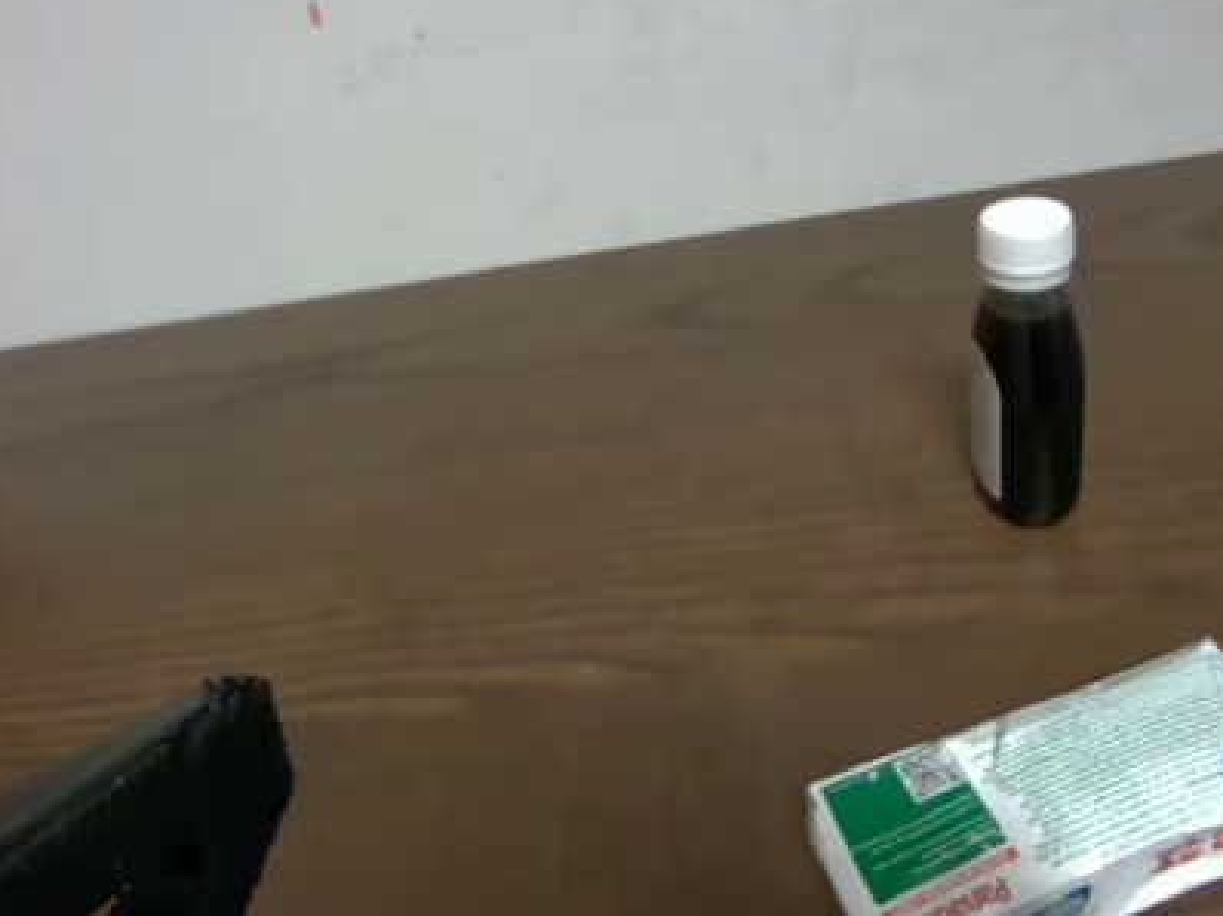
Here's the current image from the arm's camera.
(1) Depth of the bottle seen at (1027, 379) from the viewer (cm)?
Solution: It's about 32.9 centimetres away.
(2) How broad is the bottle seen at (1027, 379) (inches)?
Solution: Roughly 1.4 inches.
